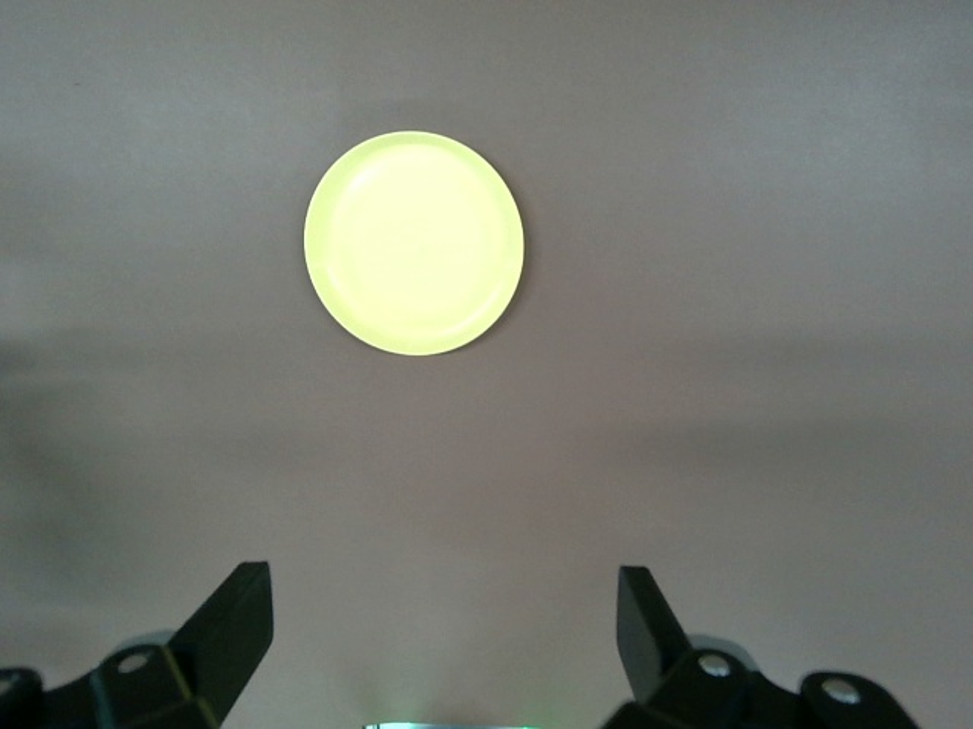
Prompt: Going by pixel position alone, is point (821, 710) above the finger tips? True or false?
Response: false

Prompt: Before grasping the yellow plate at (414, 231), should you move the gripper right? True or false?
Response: false

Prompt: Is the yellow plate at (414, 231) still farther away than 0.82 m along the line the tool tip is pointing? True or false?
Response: false

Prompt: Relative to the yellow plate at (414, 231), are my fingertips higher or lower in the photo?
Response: lower

